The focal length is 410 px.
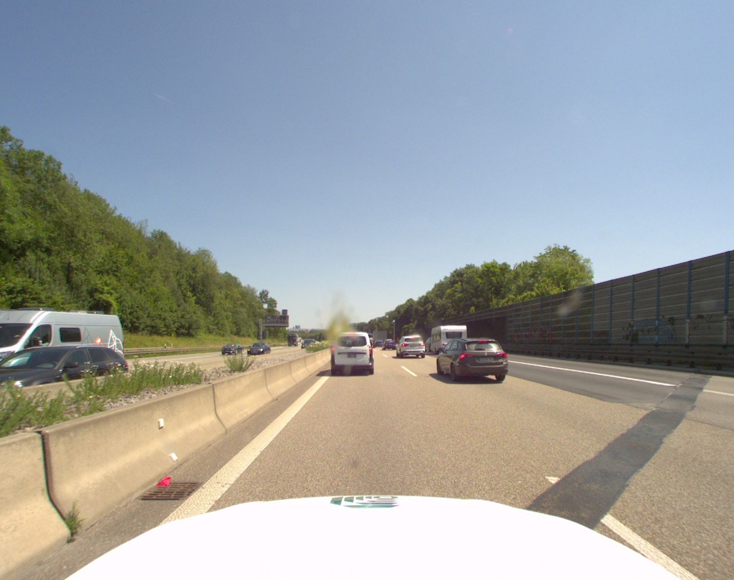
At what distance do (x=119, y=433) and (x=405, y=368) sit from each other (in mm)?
15932

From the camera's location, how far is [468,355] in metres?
13.1

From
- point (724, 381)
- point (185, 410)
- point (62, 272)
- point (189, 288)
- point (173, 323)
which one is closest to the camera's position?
point (185, 410)

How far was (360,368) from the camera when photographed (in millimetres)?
16900

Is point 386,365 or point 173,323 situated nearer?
point 386,365

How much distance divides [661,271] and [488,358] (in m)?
15.0

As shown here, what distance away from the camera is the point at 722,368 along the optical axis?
53.7 ft

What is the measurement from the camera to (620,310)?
82.3 ft

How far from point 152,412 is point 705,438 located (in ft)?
24.4

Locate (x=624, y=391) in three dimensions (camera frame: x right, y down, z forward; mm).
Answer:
(6696, 2621, 10725)

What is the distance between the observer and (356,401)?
31.0 feet

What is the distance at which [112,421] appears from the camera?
381 cm

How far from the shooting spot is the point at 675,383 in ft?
40.8

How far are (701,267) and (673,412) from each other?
50.4 ft

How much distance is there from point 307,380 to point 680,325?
18.4 meters

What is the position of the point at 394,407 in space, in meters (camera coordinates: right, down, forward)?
(0.58, 2.48, 8.60)

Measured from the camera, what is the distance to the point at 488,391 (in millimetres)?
10930

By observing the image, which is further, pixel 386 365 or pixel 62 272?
pixel 62 272

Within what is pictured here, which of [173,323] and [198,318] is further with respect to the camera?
[198,318]

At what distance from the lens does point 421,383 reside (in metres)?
12.9

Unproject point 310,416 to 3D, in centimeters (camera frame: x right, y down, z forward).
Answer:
(-109, 238, 766)

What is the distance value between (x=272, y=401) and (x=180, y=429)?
430cm

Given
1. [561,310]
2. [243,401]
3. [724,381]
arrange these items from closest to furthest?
1. [243,401]
2. [724,381]
3. [561,310]
